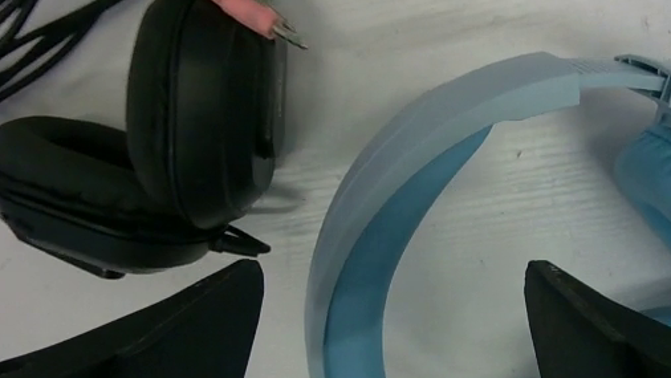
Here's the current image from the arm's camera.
For the headphones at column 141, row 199 to be kept by the crop, which half of the frame should be trimmed off, right or left?
=> Right.
Which side edge, left or right, could the headphones reach only after the longer sideways trip?
=> Right.
